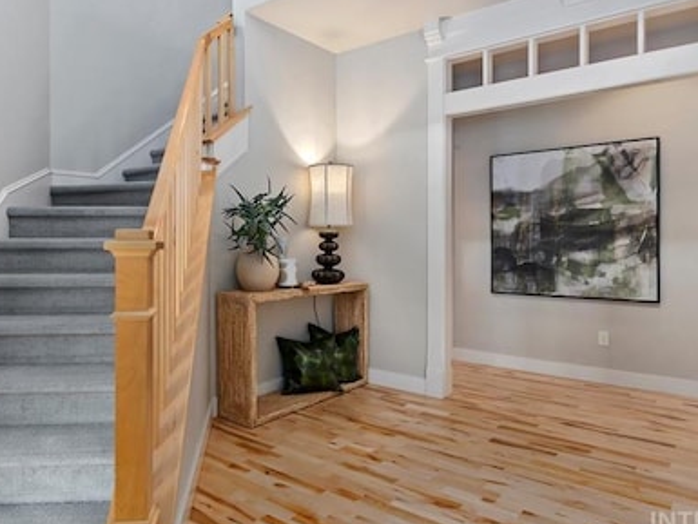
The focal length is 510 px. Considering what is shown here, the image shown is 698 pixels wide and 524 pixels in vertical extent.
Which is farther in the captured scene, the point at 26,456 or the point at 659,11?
the point at 659,11

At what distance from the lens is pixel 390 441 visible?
2835mm

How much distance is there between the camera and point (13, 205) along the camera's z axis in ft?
9.28

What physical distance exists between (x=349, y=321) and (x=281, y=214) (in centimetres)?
109

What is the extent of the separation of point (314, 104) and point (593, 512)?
2959mm

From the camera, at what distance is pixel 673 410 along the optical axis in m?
3.54

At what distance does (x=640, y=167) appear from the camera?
3943 mm

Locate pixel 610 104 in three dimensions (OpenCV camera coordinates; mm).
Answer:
(1931, -1197, 4040)

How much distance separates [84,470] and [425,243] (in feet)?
8.42

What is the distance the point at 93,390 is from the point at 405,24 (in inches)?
117

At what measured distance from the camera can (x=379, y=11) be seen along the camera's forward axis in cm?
328

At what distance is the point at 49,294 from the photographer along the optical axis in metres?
2.36

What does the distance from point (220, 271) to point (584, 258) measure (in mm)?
2801

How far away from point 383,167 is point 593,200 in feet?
5.38

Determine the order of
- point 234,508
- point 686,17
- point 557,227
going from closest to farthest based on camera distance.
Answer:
point 234,508, point 686,17, point 557,227

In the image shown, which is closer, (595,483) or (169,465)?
(169,465)

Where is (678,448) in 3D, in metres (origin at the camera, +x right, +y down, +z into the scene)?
(1.66, 0.94, 2.89)

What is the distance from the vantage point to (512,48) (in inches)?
132

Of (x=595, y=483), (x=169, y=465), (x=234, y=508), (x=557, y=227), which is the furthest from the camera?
(x=557, y=227)

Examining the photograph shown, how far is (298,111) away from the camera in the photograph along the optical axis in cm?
366

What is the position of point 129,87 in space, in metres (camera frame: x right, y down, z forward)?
(-1.82, -1.44, 3.99)

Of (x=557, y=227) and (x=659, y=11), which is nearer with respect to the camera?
(x=659, y=11)

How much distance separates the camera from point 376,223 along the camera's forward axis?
3.87m
